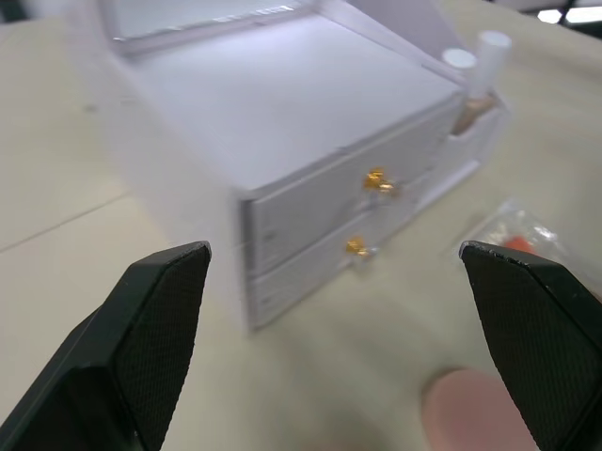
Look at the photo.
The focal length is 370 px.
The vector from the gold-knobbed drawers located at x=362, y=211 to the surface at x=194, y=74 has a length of 11.7 centimeters.
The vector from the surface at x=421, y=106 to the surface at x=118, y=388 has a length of 18.0 centimeters.
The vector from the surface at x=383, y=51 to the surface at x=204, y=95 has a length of 12.1 centimeters.
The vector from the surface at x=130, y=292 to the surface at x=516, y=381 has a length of 8.0 centimeters.
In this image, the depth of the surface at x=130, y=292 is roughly 6.7 centimeters.
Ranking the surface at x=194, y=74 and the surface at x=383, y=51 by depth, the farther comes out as the surface at x=383, y=51.
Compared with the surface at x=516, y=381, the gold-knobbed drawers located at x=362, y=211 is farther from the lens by 13.1 centimeters.
